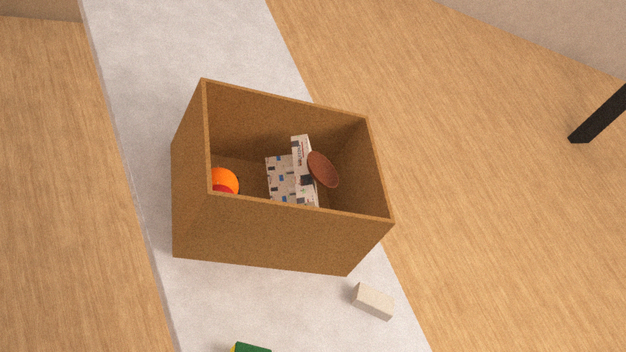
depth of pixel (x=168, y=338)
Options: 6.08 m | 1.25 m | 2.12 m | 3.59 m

2.12 m

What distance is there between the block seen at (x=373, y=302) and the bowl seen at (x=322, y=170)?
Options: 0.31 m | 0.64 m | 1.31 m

0.31 m

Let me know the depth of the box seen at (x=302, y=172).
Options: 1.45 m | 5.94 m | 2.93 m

1.45 m

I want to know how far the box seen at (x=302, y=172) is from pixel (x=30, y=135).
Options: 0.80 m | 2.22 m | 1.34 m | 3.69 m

1.34 m

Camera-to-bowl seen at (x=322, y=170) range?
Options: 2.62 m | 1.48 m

1.48 m

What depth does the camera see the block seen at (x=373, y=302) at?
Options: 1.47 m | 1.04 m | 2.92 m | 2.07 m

1.47 m

